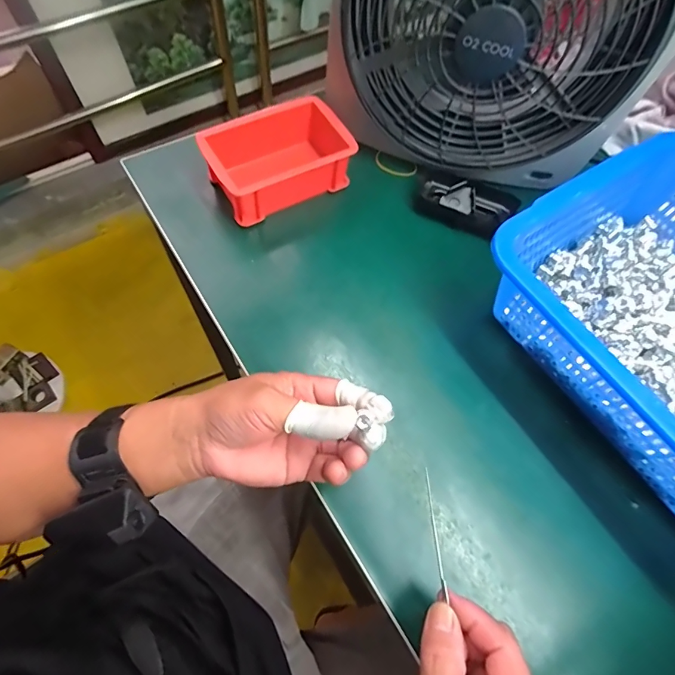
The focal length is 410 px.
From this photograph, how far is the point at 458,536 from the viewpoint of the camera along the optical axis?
1.103ft

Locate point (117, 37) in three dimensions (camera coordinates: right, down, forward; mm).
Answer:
(-575, -779, 1082)

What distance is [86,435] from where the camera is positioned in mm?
286

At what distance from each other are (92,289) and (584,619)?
1608 mm

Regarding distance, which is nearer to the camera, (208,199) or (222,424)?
(222,424)

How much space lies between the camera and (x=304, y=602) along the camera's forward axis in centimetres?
95.0

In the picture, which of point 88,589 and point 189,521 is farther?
point 189,521

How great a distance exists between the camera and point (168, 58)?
1.239 meters

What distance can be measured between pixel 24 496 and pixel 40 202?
133.1cm

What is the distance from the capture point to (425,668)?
246mm

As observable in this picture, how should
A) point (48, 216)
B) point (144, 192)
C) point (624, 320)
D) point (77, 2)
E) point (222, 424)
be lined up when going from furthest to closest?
point (48, 216), point (77, 2), point (144, 192), point (624, 320), point (222, 424)

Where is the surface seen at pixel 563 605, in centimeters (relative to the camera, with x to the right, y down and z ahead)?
(17.4, 20.7, 31.8)

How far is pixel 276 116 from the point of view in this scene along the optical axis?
46.7 centimetres

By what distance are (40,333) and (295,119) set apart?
1.428 m

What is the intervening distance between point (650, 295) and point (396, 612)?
1.104ft

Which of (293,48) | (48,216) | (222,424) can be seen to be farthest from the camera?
(293,48)

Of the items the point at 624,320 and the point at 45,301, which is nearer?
the point at 624,320

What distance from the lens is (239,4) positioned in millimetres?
1259

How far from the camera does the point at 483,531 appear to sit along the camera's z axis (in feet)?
1.112

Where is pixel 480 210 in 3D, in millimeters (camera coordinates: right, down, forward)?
(160, -142, 478)

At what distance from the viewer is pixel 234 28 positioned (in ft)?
4.280

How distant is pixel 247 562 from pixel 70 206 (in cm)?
133.2

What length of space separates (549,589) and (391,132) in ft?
1.540
